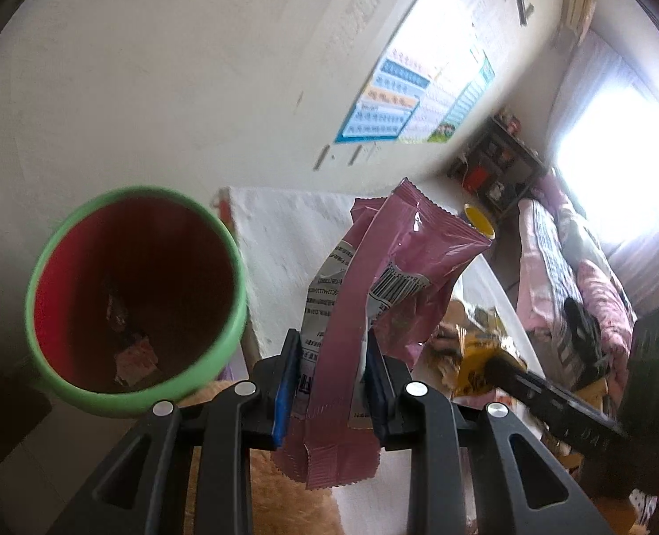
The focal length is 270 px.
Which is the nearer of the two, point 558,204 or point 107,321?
point 107,321

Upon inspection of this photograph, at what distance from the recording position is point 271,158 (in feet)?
1.889

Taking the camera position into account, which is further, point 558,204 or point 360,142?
point 558,204

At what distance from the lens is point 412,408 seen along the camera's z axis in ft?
0.229

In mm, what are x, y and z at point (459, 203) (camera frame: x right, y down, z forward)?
(1037, -511, 1951)

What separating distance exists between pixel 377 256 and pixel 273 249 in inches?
9.22

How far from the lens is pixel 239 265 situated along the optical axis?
0.818 feet

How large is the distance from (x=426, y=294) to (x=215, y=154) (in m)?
0.470

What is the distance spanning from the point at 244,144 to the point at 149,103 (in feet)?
0.764

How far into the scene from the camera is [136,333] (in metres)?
0.328

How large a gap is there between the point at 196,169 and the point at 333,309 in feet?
1.527

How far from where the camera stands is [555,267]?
748mm

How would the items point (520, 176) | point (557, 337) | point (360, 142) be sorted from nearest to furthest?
point (557, 337) < point (360, 142) < point (520, 176)

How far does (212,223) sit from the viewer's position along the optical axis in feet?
0.878

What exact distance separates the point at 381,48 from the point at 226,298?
0.636 m

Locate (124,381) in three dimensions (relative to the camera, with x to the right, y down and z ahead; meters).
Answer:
(-0.301, 0.166, 0.288)

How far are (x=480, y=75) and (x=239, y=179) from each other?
4.257 feet

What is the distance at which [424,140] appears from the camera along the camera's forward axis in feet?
3.930

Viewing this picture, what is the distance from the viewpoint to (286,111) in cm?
48.5

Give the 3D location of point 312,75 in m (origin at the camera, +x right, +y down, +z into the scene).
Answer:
(-0.033, -0.382, 0.441)

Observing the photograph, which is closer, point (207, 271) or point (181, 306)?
point (207, 271)

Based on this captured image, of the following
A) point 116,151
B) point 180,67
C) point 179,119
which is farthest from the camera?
point 179,119

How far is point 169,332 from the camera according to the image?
347mm
